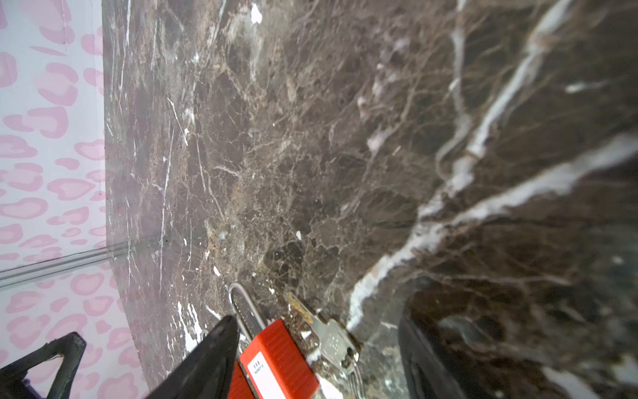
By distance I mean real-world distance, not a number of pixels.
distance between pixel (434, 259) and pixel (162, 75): 0.274 meters.
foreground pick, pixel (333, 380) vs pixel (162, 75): Pixel (333, 380).
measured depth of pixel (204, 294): 0.236 meters.
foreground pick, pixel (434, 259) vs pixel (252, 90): Pixel (434, 259).
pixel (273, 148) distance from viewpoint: 0.134 meters.
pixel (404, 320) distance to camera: 0.085 meters.
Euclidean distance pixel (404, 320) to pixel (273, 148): 0.105 meters.
